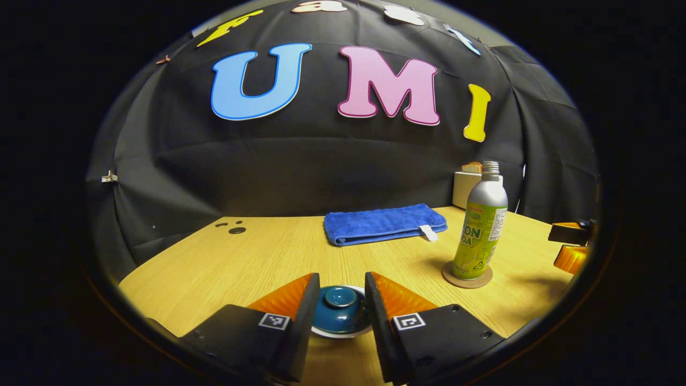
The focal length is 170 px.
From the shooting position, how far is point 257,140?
42.9 cm

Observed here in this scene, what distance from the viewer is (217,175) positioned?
17.48 inches

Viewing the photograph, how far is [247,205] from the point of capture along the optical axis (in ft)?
1.675

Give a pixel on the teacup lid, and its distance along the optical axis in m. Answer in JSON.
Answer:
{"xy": [340, 307], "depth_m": 0.111}

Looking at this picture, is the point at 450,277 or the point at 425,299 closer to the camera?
the point at 425,299

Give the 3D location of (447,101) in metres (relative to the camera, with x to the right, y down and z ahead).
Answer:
(0.382, -0.394, 0.443)

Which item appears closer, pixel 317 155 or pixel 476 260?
pixel 476 260

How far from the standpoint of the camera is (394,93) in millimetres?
421

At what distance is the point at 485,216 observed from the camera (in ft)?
0.509

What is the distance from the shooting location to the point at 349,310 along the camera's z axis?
0.111 m

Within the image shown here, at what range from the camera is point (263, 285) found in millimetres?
206

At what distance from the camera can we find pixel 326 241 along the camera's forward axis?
38.1 centimetres

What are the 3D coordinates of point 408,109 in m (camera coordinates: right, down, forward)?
(0.207, -0.311, 0.444)

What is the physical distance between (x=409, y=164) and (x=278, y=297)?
53.9 cm

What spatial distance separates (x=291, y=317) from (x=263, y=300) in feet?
0.093

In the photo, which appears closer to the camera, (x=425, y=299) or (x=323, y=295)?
(x=425, y=299)

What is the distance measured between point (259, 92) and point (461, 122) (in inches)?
27.65

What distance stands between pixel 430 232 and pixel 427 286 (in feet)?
0.664
